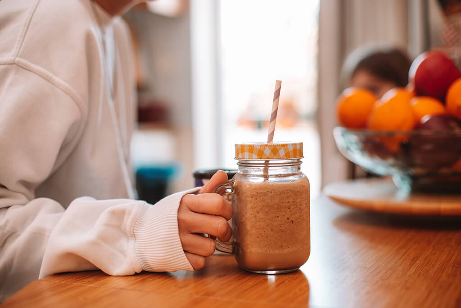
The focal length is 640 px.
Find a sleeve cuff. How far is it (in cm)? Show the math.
Location: (160, 236)
Opposite edges: (157, 271), (165, 197)
Span in the image = sqrt((165 - 157)**2 + (271 - 197)**2) = 74 px
Actual span ~ 7.7 cm
Distance = focal length * actual span / span in the image = 640 * 7.7 / 74 = 66.6 cm
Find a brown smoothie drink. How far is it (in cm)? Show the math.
Location: (271, 222)
Opposite edges: (271, 177), (272, 269)
Span in the image = sqrt((272 - 271)**2 + (269 - 177)**2) = 92 px
Actual span ~ 9.5 cm
Distance = focal length * actual span / span in the image = 640 * 9.5 / 92 = 66.1 cm
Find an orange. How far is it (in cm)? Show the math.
Location: (392, 117)
Opposite edges: (387, 149), (398, 88)
Span in the image = sqrt((398 - 387)**2 + (149 - 88)**2) = 62 px
Actual span ~ 8.8 cm
Distance = focal length * actual span / span in the image = 640 * 8.8 / 62 = 90.8 cm
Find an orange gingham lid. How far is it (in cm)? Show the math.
Location: (268, 150)
Opposite edges: (235, 151), (302, 150)
Span in the image = sqrt((302 - 235)**2 + (151 - 150)**2) = 67 px
Actual span ~ 6.8 cm
Distance = focal length * actual span / span in the image = 640 * 6.8 / 67 = 65.0 cm
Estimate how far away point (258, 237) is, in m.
0.659
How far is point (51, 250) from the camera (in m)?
0.682
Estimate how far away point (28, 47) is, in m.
0.762
